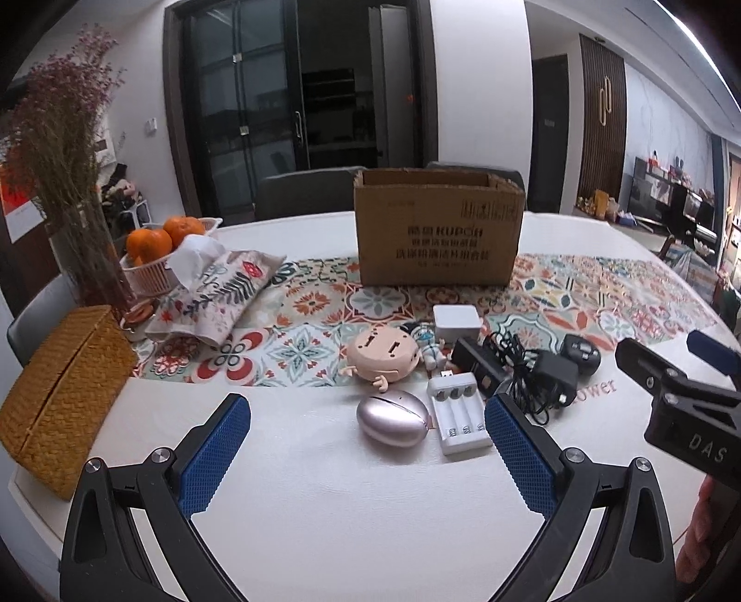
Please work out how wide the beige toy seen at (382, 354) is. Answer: 6.4 centimeters
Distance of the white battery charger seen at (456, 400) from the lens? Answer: 24.6 centimeters
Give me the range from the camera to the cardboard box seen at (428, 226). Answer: 34.5 centimeters
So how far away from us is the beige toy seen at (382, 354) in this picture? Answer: 25.9 centimeters
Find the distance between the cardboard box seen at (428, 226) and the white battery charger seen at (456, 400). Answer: 21.5 centimeters
